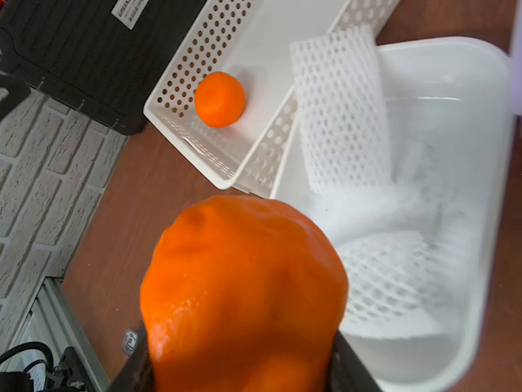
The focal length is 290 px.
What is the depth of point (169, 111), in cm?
49.1
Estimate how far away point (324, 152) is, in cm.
27.9
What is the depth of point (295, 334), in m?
0.077
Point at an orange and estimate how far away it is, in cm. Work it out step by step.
Position in the image: (245, 290)
Endpoints: (143, 318), (341, 318)
Apparent size = 341 - 143 = 198 px
Physical size ≈ 5.4 cm
Distance from the camera = focal length × physical size / apparent size = 290 × 5.4 / 198 = 7.9 cm
